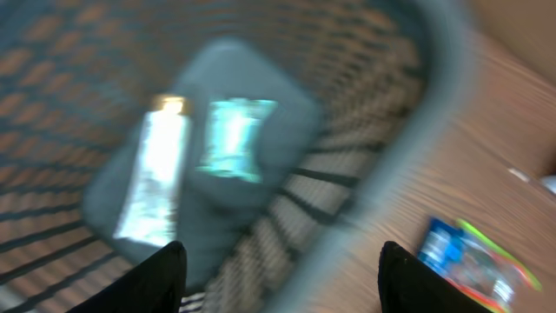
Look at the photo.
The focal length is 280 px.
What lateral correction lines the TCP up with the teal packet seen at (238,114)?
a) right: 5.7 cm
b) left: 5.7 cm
b
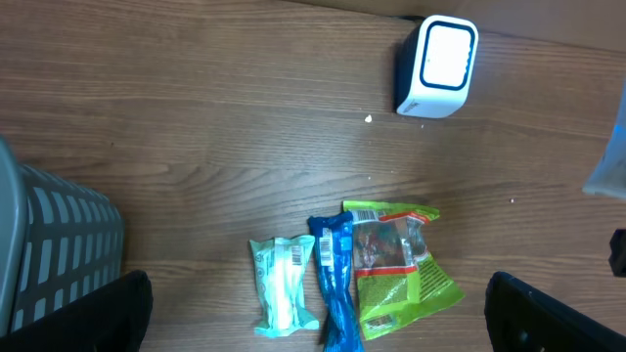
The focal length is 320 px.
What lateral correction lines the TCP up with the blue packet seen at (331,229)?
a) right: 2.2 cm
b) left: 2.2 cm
a
